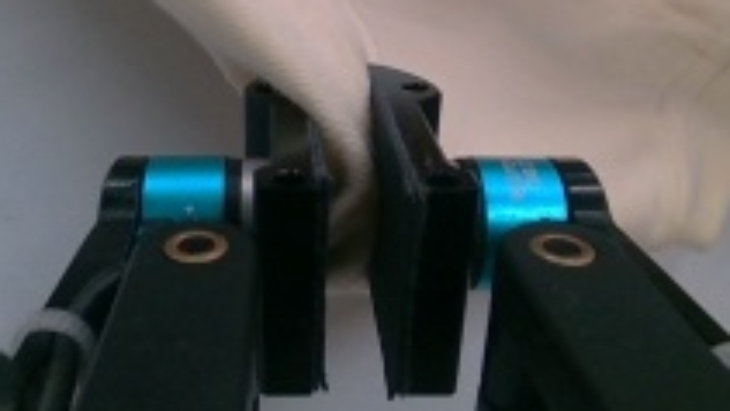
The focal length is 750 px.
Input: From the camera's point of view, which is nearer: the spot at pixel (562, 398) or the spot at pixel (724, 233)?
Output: The spot at pixel (562, 398).
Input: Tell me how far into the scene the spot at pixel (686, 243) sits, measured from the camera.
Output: 20.7 cm.
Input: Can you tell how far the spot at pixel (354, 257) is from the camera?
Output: 10.2 cm.
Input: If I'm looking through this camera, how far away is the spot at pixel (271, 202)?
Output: 8.0 cm.
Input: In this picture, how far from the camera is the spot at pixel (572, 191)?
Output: 8.7 cm.
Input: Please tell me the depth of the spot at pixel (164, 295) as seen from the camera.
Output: 6.5 cm.
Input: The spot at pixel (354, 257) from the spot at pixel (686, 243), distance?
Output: 13.4 cm.
